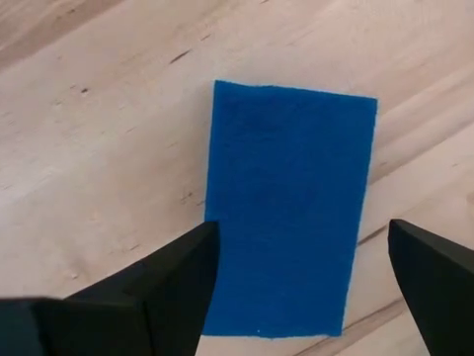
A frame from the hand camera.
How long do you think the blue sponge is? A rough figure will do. 105 mm
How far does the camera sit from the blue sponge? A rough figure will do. 123 mm
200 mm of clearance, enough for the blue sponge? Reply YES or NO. YES
